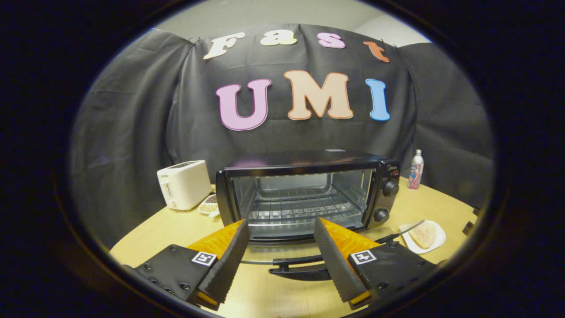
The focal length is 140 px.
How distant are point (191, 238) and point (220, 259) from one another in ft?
0.989

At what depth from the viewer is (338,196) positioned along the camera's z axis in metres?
0.401

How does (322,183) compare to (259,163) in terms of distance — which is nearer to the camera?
(259,163)

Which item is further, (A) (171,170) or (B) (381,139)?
(B) (381,139)

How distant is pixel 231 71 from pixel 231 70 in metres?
0.016

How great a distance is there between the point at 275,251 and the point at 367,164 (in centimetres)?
26.1

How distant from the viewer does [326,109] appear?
0.682 m

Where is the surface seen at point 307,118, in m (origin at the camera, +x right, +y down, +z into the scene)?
(0.111, -0.271, 0.690)

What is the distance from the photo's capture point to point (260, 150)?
2.374 feet

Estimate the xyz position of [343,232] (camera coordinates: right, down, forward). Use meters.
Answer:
(0.051, 0.068, 0.108)

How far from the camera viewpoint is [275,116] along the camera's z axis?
0.685 m

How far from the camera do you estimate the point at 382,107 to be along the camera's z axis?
2.189 ft

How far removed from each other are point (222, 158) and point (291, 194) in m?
0.480

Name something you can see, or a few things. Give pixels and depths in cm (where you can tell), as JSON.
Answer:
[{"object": "wooden bench", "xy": [423, 203]}, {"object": "black toaster oven", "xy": [304, 194], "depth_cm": 43.7}, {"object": "pale food", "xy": [424, 234]}]

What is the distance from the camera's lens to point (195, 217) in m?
0.352

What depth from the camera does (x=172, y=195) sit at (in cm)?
36.5

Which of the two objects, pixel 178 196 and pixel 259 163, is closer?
pixel 259 163

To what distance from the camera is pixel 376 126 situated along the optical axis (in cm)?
70.4
